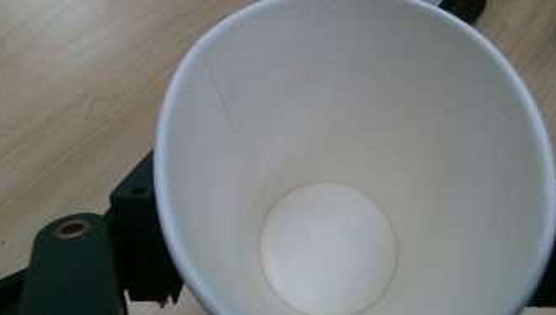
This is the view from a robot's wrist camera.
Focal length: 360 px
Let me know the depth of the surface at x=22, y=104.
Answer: 20.3 cm
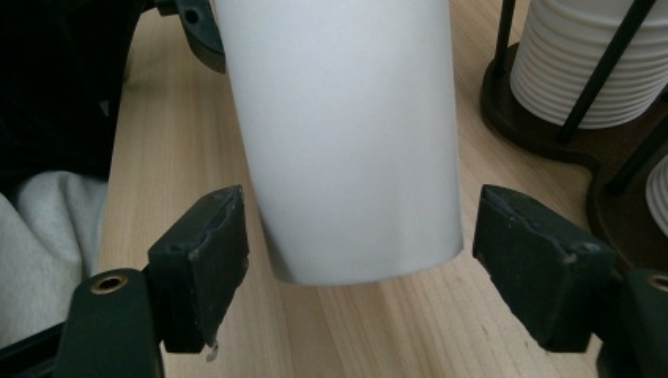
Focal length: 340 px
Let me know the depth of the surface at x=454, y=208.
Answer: 9.1 cm
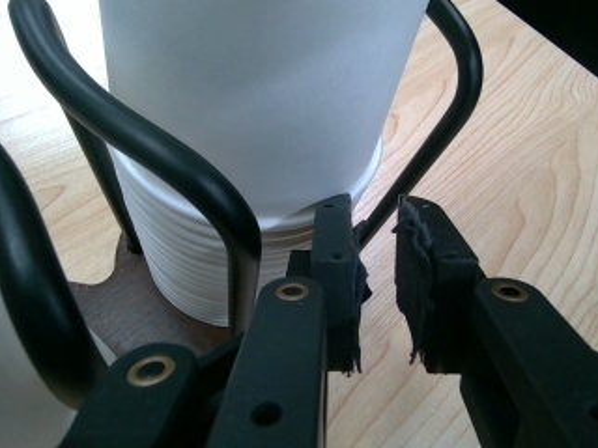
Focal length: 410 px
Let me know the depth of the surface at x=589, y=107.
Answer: 31.9 cm
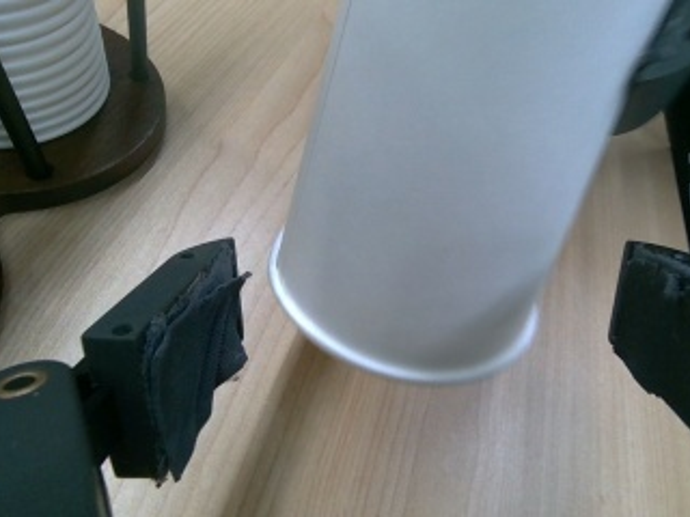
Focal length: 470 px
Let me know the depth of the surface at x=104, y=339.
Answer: 6.7 cm
